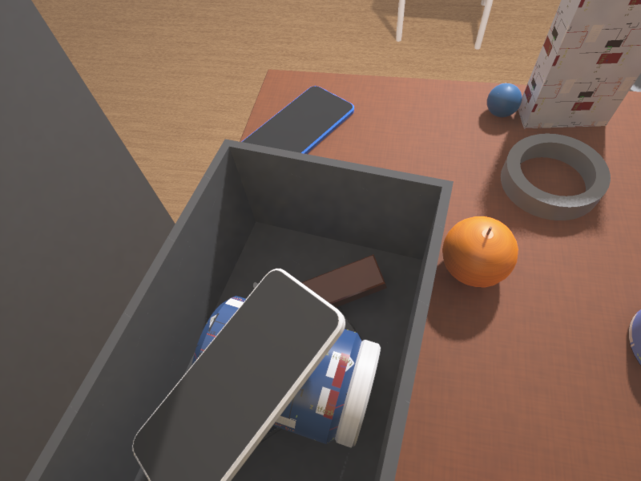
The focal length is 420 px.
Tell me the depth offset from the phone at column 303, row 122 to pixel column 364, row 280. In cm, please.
-15.6 centimeters
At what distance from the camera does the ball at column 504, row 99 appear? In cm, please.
50.2 centimeters
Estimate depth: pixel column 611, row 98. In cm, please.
47.7 centimeters
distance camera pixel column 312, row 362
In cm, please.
26.0 centimeters
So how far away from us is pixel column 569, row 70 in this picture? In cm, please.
44.9 centimeters
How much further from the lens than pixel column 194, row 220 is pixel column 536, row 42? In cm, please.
168.4 centimeters
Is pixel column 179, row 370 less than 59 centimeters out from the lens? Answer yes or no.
Yes
